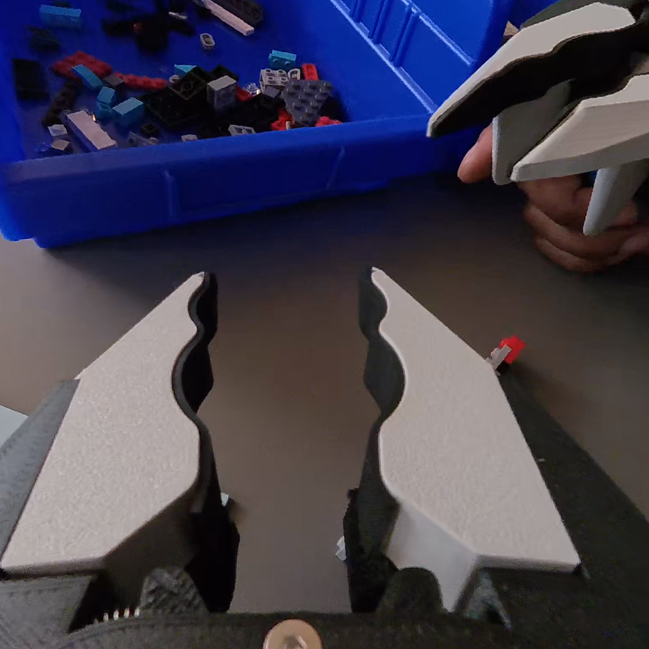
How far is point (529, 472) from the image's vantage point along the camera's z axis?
0.077 meters

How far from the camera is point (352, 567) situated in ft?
0.523

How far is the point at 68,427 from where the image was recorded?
7.9 centimetres

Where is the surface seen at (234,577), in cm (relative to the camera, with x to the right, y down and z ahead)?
(-2.9, 8.1, 15.0)

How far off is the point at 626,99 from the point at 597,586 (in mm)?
139

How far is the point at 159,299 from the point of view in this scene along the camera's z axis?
0.204 meters

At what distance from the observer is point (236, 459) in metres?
0.172

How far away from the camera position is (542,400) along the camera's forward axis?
0.219 metres

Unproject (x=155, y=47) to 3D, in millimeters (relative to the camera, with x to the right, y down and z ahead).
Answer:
(-110, -179, 304)

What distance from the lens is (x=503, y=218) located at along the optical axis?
291 millimetres

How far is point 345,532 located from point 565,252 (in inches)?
7.34

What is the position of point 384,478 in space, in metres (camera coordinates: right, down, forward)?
(0.009, 0.024, 0.074)

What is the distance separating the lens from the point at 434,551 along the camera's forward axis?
66 millimetres

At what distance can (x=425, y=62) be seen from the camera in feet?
0.789
